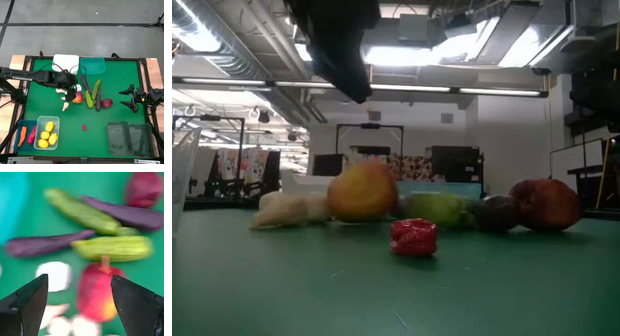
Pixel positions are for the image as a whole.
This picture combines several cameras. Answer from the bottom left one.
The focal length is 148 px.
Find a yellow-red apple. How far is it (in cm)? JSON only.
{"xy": [97, 291], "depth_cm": 20.7}
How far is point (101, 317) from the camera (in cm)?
20.5
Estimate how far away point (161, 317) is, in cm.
5.8
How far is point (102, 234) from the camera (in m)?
0.282
